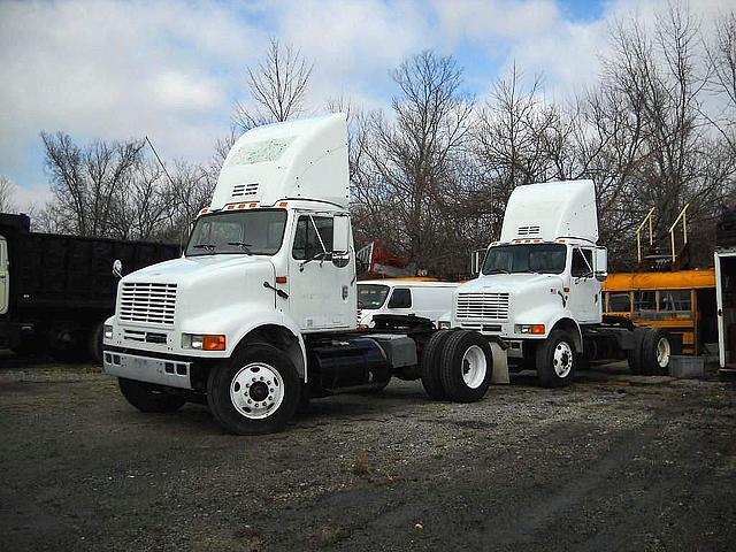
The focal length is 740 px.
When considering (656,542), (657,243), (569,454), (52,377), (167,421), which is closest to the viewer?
(656,542)

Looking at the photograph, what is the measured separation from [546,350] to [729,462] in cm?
561

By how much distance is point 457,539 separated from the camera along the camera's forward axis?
4859 millimetres

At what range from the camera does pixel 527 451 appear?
745 centimetres

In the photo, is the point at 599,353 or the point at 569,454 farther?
the point at 599,353

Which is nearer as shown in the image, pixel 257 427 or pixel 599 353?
pixel 257 427

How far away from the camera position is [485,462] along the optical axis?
6.96 metres

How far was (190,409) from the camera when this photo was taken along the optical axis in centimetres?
1007

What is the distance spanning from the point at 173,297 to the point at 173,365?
0.73 metres

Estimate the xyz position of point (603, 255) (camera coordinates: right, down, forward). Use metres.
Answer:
(4.54, -0.39, 14.36)

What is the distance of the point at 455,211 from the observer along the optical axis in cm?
2755

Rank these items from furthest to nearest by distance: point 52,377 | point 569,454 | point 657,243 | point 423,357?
1. point 657,243
2. point 52,377
3. point 423,357
4. point 569,454

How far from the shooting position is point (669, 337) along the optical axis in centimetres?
1569

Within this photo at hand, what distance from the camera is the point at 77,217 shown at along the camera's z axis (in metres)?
40.4

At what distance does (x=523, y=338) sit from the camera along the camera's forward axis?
41.4ft

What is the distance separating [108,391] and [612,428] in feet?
25.1

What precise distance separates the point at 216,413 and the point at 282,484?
1.88 m

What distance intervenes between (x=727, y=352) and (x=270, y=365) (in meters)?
9.26

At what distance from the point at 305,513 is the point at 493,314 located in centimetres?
793

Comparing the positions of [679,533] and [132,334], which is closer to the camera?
[679,533]

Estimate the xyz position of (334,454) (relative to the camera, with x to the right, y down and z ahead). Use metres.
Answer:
(-0.33, 1.76, 7.30)

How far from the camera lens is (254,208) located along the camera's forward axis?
30.4 feet

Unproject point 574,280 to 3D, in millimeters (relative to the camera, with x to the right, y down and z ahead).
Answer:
(3790, 74, 13656)
